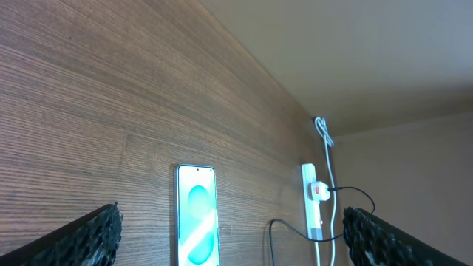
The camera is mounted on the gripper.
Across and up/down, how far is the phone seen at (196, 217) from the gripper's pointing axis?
5.1 centimeters to the left and 15.4 centimeters down
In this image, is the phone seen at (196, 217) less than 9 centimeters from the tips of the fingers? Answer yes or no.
No
